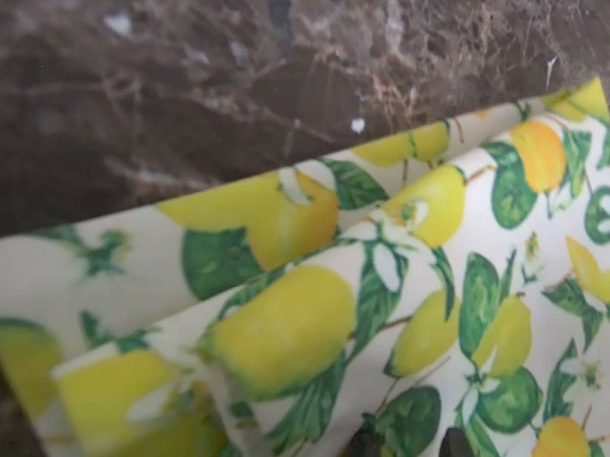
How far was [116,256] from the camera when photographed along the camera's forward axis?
0.086 meters

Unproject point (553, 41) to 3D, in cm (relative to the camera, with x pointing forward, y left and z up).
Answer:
(15.3, -10.6, 7.6)

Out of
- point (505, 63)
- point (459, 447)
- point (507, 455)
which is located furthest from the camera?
point (505, 63)

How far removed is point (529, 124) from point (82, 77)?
114 millimetres

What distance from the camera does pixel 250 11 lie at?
10.2cm

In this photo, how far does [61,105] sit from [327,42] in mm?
59

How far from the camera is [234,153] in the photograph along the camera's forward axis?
0.098m

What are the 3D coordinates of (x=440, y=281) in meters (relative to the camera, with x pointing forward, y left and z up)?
(0.097, -0.034, -0.013)

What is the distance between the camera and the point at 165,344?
0.267ft

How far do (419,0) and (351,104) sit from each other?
4.5cm

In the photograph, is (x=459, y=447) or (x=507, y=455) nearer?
(x=459, y=447)

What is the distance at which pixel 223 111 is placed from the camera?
3.85 inches

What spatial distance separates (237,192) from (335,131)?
0.030m

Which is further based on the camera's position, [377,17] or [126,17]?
[377,17]

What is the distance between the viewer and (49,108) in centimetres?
8.6

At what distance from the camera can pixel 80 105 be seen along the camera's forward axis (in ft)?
0.289

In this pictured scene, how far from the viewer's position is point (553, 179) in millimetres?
117

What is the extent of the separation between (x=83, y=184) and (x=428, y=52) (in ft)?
0.318

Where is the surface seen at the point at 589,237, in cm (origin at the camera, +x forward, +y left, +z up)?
(12.1, -9.8, -0.3)

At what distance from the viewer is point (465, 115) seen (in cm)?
12.6

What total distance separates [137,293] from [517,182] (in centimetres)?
9.9

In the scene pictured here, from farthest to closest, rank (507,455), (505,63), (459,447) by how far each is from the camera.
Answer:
1. (505,63)
2. (507,455)
3. (459,447)
